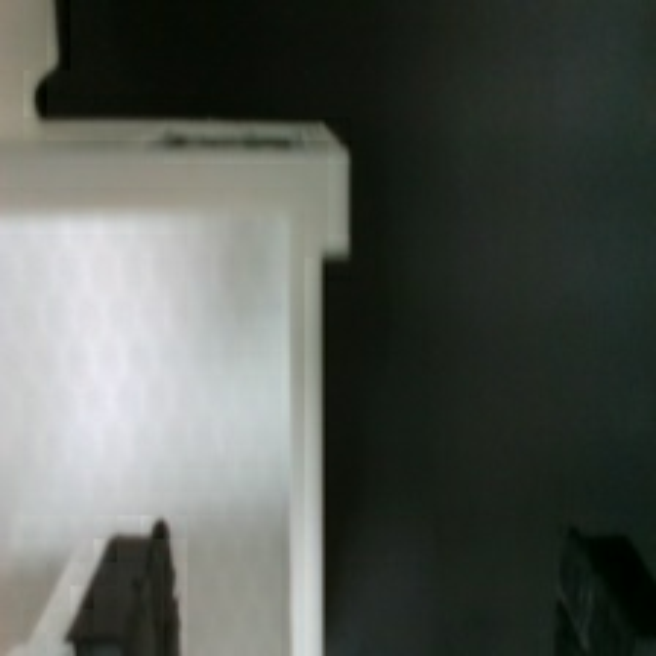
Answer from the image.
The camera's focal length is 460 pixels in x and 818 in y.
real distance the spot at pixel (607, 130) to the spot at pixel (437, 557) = 0.08 meters
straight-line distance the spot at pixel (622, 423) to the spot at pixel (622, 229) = 0.03 meters
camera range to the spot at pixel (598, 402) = 0.13 meters
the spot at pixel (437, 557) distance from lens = 0.13 meters
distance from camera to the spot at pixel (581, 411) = 0.13 meters
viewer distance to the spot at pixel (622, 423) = 0.13 meters
